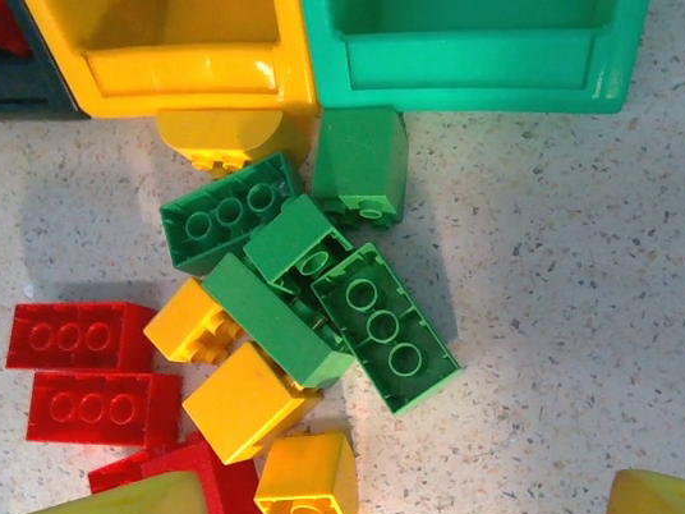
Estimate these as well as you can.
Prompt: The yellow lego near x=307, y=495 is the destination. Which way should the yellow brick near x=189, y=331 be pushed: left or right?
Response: Right

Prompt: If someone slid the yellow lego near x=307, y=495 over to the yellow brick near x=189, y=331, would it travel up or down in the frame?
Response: Up

